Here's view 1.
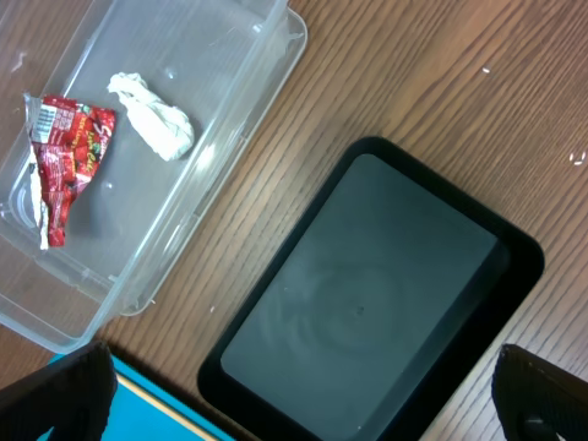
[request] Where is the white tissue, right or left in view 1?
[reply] left
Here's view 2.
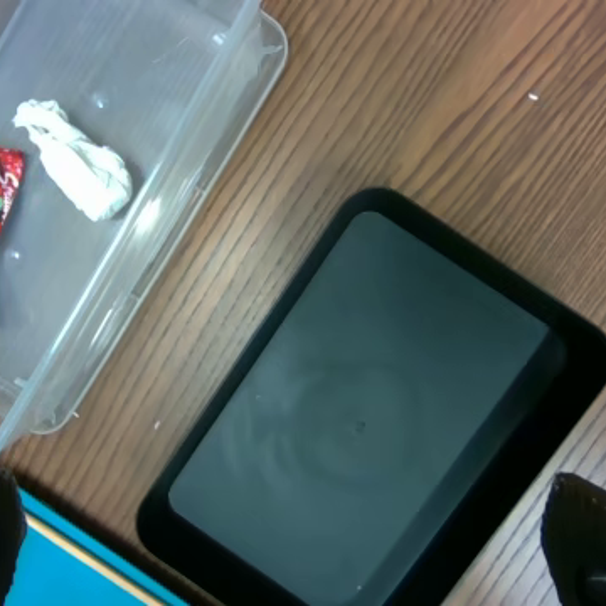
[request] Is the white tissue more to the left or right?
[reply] left
